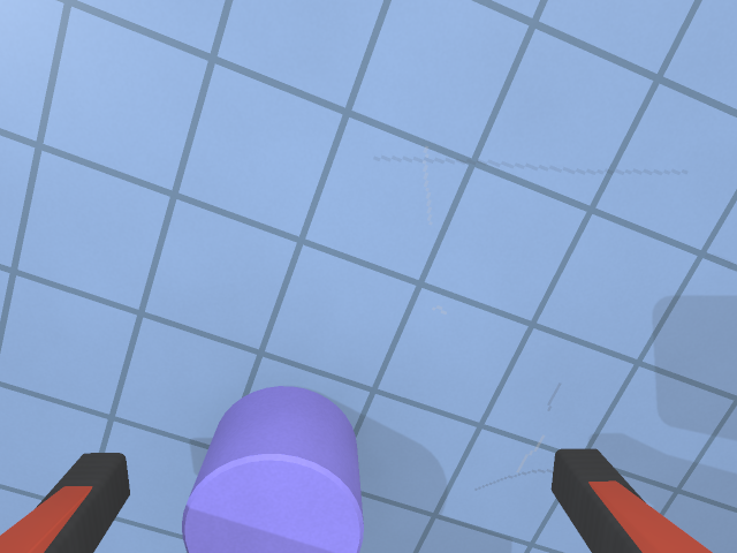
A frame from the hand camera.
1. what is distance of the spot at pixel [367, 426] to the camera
4.9 inches
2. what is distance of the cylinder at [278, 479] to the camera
3.6 inches
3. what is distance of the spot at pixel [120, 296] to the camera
4.3 inches
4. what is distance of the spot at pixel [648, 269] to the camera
4.6 inches
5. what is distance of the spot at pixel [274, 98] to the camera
4.0 inches
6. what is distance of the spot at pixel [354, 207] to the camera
4.3 inches
